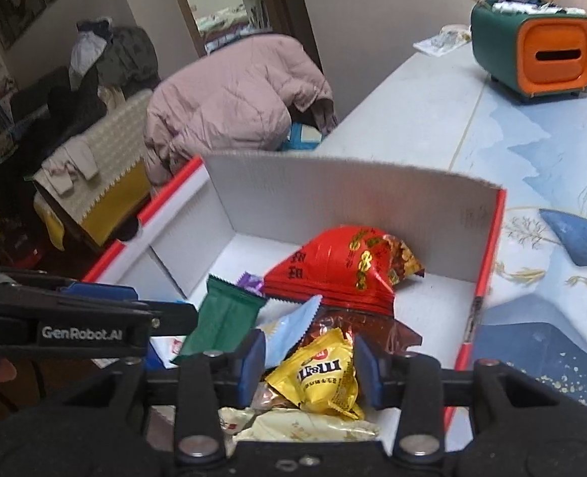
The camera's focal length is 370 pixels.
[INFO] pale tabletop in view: Yes
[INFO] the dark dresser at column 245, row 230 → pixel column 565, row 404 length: Not in frame
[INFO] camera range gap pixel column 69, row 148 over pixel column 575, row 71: 94.4 centimeters
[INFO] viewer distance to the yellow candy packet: 19.9 centimeters
